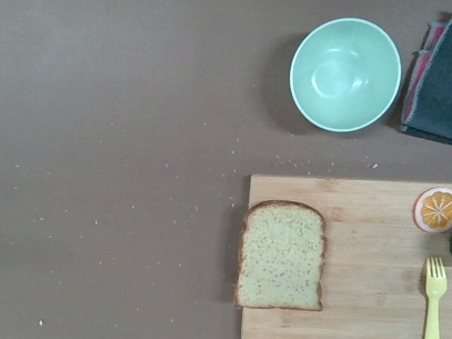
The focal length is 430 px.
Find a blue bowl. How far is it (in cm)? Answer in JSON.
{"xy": [345, 69], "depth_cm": 50.1}
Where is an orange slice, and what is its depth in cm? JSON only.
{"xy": [439, 207], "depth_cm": 52.6}
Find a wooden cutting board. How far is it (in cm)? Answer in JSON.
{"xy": [372, 313], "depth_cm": 56.7}
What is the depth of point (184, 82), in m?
0.53
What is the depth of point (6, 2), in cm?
51.9
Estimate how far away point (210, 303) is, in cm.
59.1
